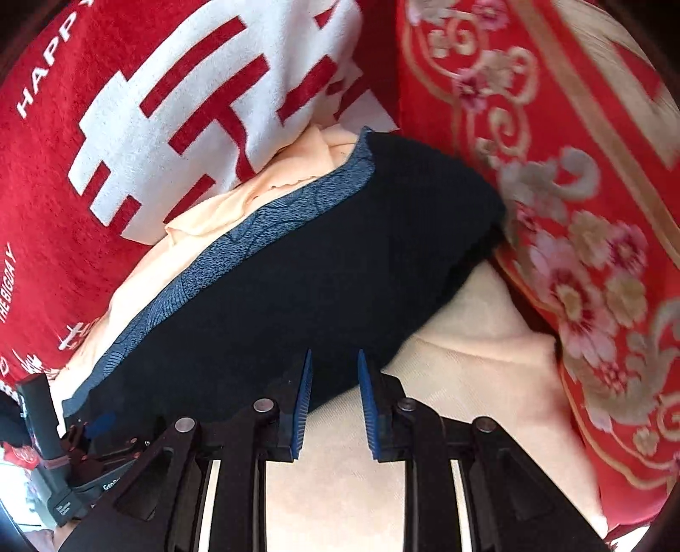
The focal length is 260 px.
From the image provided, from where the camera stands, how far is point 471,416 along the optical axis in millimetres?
116

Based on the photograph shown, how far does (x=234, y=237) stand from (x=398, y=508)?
0.216 m

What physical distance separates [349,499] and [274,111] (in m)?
0.277

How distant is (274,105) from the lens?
15.7 centimetres

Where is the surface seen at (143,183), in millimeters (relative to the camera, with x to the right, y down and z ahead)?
(-171, -94, 170)

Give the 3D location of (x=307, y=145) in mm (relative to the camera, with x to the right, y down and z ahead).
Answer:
(-26, -124, 199)

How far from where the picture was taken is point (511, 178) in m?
0.079

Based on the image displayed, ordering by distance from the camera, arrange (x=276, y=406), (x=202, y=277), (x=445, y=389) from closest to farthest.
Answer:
1. (x=276, y=406)
2. (x=445, y=389)
3. (x=202, y=277)

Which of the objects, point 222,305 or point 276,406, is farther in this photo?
point 222,305

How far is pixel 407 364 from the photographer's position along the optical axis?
14.3cm

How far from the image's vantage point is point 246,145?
0.181m

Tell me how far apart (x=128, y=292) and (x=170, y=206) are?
13.0 centimetres

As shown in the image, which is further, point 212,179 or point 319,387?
point 212,179

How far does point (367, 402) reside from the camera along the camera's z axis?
87 mm

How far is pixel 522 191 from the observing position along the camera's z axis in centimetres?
7.6

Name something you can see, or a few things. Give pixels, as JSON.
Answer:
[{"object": "floral red cushion", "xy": [587, 238]}]

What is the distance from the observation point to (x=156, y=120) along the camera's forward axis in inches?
5.16

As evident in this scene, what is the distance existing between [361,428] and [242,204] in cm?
19.1
